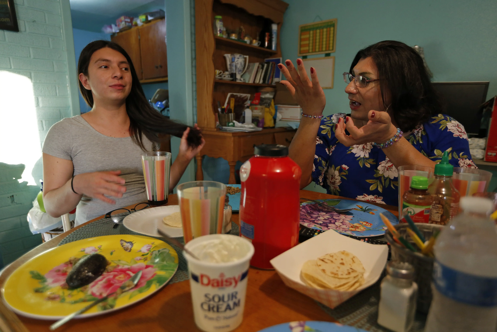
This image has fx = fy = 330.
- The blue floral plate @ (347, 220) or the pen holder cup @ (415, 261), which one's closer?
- The pen holder cup.
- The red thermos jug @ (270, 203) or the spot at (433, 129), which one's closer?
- The red thermos jug @ (270, 203).
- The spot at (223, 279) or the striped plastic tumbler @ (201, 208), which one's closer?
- The spot at (223, 279).
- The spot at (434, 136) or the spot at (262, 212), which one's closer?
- The spot at (262, 212).
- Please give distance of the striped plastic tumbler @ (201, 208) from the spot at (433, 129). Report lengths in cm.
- 97.7 centimeters.
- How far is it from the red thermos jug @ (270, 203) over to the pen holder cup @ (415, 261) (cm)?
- 24.4 centimeters.
